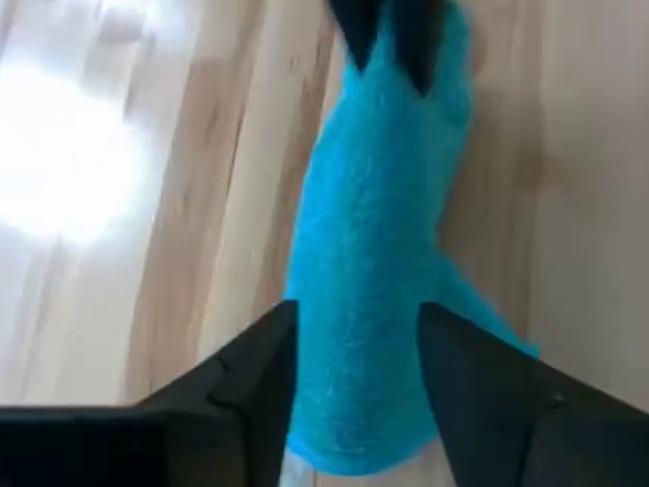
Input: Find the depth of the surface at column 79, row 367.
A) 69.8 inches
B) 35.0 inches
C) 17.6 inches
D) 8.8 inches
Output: D
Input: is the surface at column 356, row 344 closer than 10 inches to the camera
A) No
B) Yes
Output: B
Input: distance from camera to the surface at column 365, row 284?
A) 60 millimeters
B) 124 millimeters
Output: B
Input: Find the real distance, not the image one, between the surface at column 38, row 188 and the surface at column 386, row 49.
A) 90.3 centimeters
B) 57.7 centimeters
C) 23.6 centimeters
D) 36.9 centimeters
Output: C
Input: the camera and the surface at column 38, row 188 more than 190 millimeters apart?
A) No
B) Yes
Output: B
